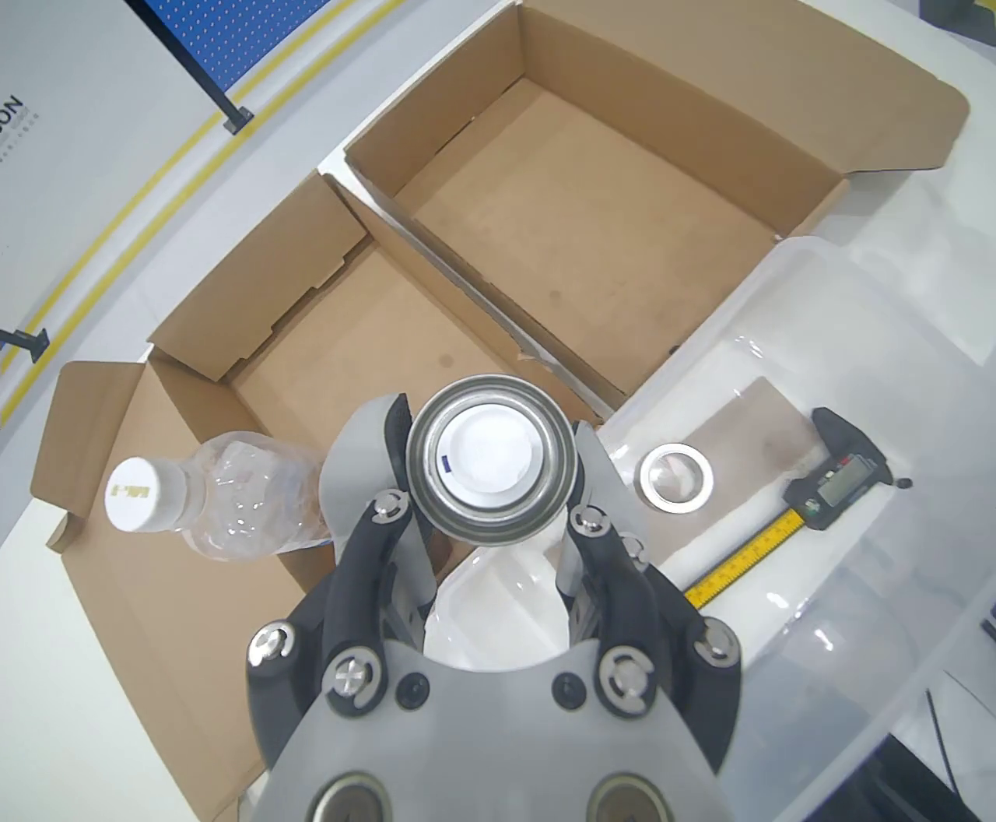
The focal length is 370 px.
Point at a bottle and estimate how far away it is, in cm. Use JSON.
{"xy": [243, 497], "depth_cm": 17.1}
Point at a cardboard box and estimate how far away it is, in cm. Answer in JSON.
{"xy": [603, 163], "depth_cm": 33.0}
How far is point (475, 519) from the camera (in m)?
0.099
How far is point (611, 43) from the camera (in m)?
0.278
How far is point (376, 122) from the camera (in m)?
0.305
